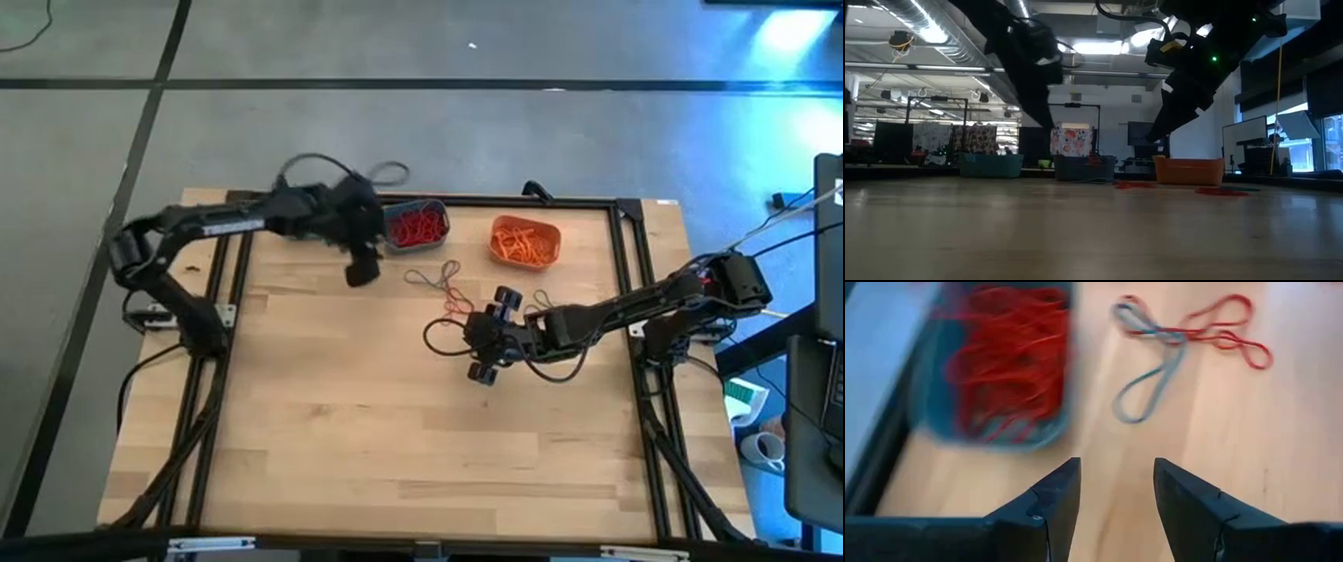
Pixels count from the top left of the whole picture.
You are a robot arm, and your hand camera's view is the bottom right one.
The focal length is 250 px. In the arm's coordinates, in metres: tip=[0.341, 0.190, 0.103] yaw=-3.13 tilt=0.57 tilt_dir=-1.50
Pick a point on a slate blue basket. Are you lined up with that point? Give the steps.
Slate blue basket: at (993, 430)
Spot straight below the gripper: (1114, 475)
Offset right in the image ≈ -0.102 m
Offset up in the image ≈ 0.037 m
Image right, in the arm's axes = (cos(yaw), sin(yaw)) = (cos(-3.13), sin(-3.13)) = (-1.000, -0.012)
Image up, in the arm's axes = (-sin(yaw), cos(yaw)) = (0.012, -1.000)
Move = offset right × image right + offset up × image up = -0.102 × (-1.000, -0.012) + 0.037 × (0.012, -1.000) = (0.102, -0.036) m
Goal = tip + move = (0.341, 0.190) + (0.102, -0.036) = (0.443, 0.154) m
Length of the move = √(0.102² + (-0.036)²) = 0.108 m
Lined up (within 0.02 m)? 0.108 ≥ 0.02, so no
